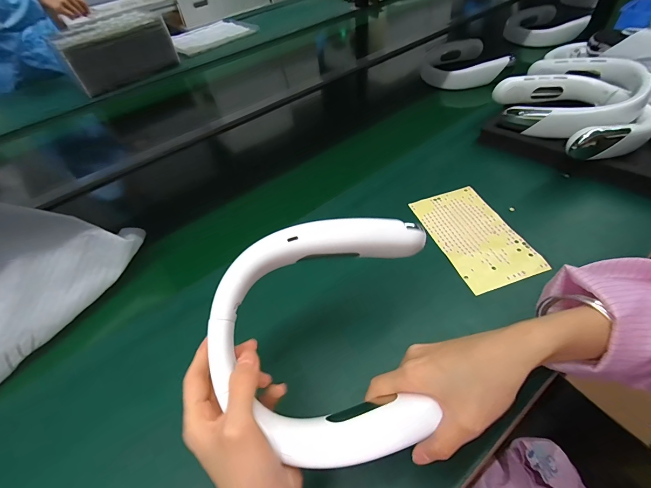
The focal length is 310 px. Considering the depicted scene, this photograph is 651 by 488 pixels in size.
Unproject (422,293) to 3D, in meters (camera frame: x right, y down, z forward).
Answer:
(0.131, 0.067, 0.424)

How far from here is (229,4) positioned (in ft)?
4.56

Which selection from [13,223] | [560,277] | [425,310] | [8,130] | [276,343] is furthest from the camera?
[8,130]

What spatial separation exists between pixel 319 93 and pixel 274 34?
1.384 ft

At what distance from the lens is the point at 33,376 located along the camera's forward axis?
42.6 centimetres

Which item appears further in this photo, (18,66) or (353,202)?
(18,66)

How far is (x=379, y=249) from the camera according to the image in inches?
11.04

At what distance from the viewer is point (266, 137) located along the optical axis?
6.160 ft

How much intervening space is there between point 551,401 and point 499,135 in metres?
0.56

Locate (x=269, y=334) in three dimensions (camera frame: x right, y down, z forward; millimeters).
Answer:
(-67, 107, 372)

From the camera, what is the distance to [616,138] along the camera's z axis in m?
0.49

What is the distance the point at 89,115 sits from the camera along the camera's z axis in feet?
4.19

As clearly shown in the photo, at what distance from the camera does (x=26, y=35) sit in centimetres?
109.7

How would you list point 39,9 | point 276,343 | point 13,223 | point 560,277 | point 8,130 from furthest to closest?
1. point 8,130
2. point 39,9
3. point 13,223
4. point 276,343
5. point 560,277

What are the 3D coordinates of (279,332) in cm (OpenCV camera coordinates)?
(-5.5, 10.6, 37.6)

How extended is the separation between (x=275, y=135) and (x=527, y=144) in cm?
158.1

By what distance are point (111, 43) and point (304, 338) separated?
1.13m

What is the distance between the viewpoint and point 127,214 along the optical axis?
5.119 feet

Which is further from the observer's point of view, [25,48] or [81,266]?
[25,48]

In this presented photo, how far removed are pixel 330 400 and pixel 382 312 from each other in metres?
0.12

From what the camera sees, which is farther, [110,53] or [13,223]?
[110,53]

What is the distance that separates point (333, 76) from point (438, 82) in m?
1.20

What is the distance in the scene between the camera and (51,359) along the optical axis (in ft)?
1.46
